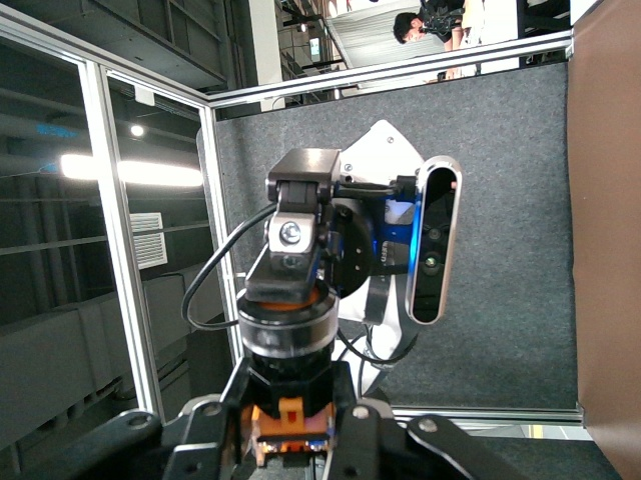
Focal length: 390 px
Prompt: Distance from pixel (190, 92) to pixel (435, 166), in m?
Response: 1.207 metres

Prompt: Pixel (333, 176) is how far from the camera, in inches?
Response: 7.0 inches

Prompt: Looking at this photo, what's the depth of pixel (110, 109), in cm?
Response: 88.1 centimetres

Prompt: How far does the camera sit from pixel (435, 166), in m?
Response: 0.244 metres

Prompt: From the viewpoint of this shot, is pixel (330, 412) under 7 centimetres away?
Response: No

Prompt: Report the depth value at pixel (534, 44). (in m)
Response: 1.112 metres

